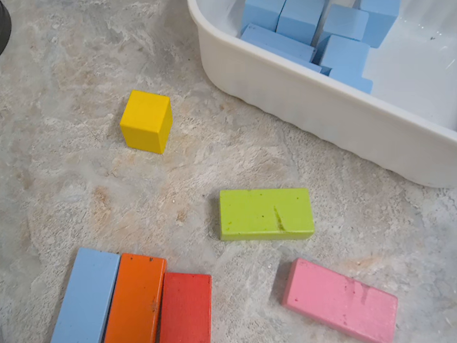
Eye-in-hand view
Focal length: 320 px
<question>Horizontally, relative to the blue brick at pixel (75, 339), is the pink block at pixel (325, 295) left or right in the picture?</question>
<answer>right</answer>
<question>Does the pink block at pixel (325, 295) appear to the left or to the right of the orange block at pixel (129, 341) in the frame?</question>
<answer>right</answer>
<question>At a 60 millimetres opening, is the pink block at pixel (325, 295) too wide for the gripper fingers? Yes or no?</question>
<answer>no</answer>
